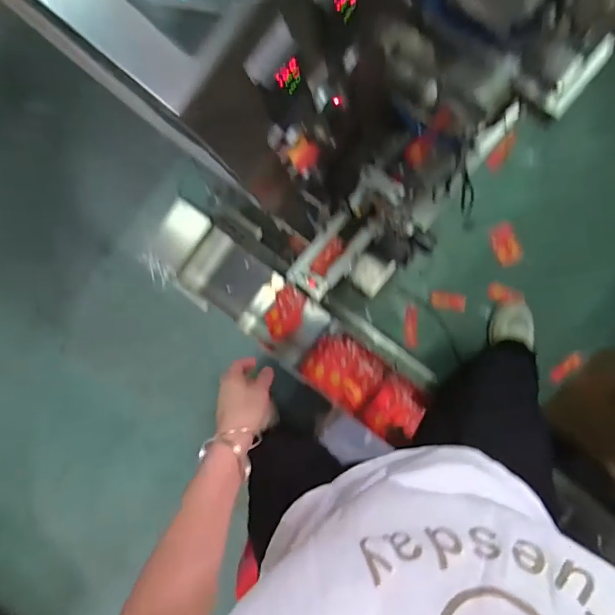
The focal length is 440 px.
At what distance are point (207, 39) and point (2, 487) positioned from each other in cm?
164.3

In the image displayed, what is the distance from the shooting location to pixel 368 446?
109.3cm

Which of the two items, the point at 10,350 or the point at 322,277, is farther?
the point at 10,350

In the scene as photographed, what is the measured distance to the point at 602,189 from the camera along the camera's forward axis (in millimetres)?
1111

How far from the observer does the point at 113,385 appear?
140.5 centimetres

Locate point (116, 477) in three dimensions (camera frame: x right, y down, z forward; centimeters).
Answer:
(-60.5, 53.8, 139.5)

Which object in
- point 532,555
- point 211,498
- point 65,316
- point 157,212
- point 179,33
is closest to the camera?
point 532,555

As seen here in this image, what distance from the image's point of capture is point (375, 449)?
3.551ft

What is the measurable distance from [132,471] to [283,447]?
0.706 meters

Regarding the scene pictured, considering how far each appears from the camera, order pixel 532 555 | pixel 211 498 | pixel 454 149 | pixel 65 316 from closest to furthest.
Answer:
pixel 532 555, pixel 211 498, pixel 454 149, pixel 65 316

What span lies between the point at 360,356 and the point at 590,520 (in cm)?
52.5

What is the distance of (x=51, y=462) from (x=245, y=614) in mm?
1505

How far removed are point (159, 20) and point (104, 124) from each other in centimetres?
109.9

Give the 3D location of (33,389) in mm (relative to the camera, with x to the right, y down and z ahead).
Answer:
(-902, 270, 1448)

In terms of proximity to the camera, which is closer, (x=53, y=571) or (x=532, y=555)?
(x=532, y=555)

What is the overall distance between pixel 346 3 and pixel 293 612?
461 mm

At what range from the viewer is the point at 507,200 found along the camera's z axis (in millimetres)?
1303

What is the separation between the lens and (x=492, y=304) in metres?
1.175

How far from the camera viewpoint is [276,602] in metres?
0.221

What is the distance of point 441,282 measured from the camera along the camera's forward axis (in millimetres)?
1237

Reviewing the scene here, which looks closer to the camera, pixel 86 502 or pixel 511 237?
pixel 511 237

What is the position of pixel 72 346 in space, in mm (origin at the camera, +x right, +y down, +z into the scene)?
(-764, 128, 1430)

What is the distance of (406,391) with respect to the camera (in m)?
0.868
